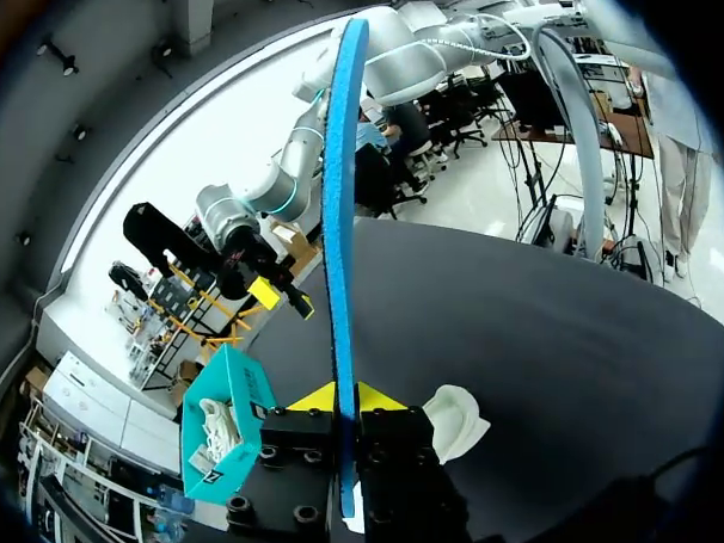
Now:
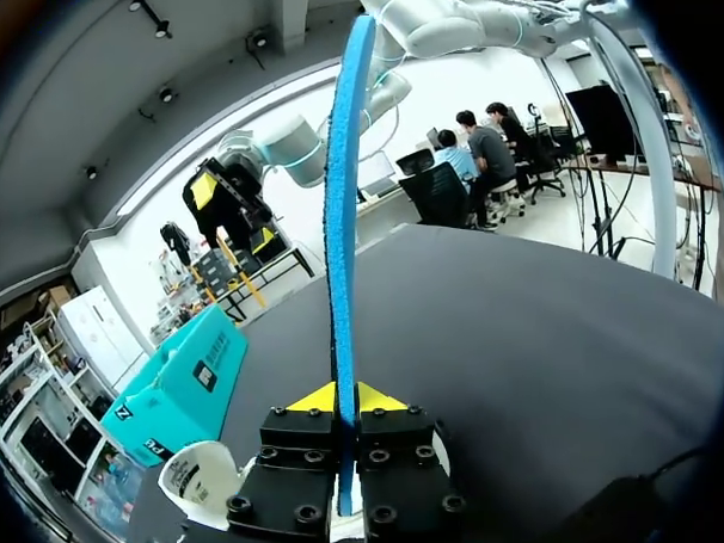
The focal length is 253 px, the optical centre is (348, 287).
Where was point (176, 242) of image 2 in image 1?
[128, 282]
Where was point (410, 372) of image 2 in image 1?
[425, 358]
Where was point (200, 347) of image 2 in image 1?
[242, 390]
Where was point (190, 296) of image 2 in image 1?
[155, 328]
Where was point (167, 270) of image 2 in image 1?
[124, 309]
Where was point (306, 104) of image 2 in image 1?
[221, 104]
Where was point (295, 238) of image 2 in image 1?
hidden
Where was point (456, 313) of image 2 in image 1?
[441, 308]
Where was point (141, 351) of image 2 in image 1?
[129, 399]
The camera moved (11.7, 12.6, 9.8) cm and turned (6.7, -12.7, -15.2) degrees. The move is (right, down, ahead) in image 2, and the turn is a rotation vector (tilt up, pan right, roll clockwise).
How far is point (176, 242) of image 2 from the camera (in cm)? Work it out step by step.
Same point in image 1: (128, 282)
Lens distortion: too large to triangulate
Depth by eye: about 216.3 cm
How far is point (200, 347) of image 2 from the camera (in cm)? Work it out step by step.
Same point in image 1: (242, 390)
Lens distortion: too large to triangulate
Depth by eye: about 46.7 cm
